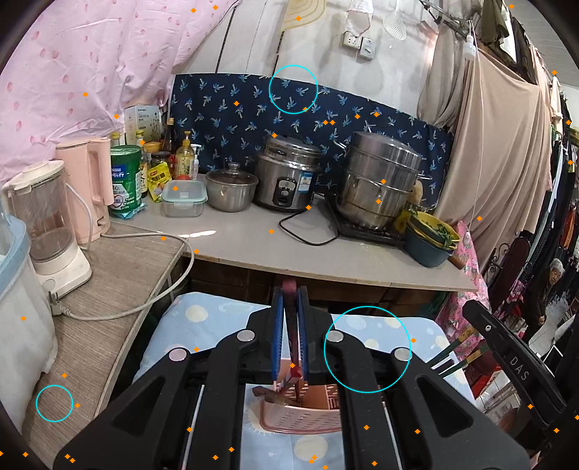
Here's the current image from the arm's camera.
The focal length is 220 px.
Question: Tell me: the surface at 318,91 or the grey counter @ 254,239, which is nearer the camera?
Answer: the grey counter @ 254,239

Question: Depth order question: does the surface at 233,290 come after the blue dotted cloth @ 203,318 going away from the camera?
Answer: yes

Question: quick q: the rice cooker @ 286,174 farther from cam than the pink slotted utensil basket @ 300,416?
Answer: yes

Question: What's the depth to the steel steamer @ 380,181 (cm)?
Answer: 66.6 centimetres

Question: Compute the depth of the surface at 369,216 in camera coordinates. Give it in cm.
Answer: 73.9 centimetres

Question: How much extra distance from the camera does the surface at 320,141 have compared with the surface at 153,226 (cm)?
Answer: 39.3 centimetres

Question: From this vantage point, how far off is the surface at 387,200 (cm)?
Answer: 69.4 centimetres

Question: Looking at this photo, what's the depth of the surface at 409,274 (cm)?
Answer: 64.7 centimetres

